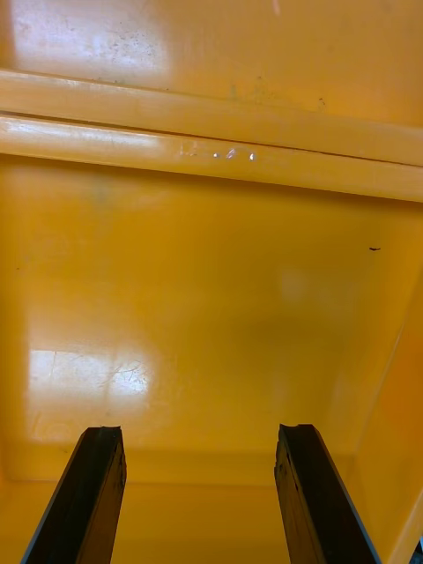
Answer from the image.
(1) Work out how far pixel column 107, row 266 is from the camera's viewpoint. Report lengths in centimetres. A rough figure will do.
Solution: About 22 centimetres.
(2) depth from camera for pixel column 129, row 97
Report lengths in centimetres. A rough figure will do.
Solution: I'd estimate 13 centimetres.
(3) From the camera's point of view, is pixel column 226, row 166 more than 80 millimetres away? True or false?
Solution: true
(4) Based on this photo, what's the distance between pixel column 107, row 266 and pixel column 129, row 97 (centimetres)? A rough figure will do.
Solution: The distance is about 11 centimetres.
